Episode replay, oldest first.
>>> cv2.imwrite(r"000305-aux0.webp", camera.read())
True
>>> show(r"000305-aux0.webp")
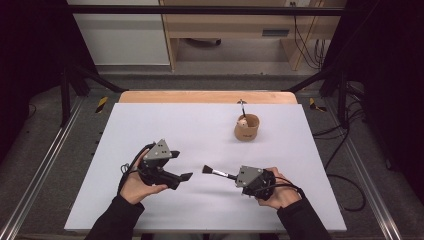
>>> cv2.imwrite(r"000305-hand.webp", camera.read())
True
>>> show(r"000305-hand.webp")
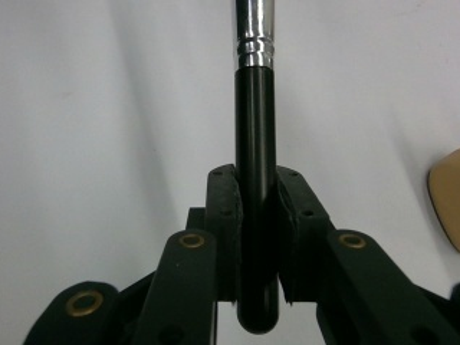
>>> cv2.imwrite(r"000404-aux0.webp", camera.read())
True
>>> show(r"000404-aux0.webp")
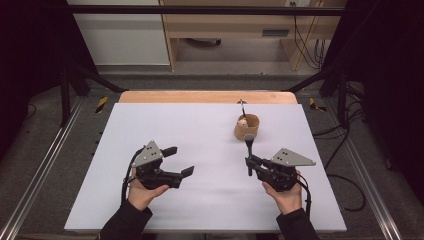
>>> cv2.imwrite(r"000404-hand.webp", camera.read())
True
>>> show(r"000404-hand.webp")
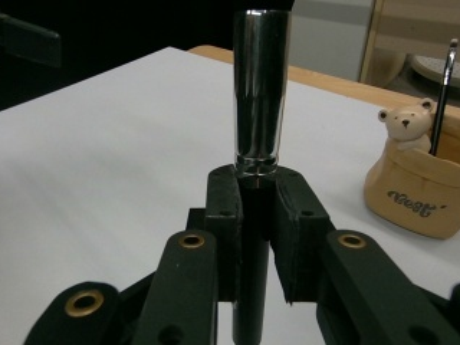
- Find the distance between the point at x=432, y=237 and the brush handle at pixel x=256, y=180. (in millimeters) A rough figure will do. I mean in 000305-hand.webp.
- 215 millimeters
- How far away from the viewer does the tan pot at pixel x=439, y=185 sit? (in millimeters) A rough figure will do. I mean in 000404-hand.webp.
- 222 millimeters
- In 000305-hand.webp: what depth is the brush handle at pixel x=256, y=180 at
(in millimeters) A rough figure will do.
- 84 millimeters
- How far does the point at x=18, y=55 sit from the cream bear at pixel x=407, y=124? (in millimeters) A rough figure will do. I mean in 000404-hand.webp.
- 283 millimeters
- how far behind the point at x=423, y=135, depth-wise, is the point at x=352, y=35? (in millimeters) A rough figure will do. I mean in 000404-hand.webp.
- 1159 millimeters
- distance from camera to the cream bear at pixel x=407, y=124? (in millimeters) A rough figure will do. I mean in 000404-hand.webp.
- 216 millimeters
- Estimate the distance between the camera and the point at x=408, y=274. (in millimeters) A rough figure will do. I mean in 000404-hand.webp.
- 233 millimeters
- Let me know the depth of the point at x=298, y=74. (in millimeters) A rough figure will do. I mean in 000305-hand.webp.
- 224 millimeters
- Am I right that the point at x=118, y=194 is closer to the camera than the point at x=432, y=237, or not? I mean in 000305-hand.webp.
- Yes
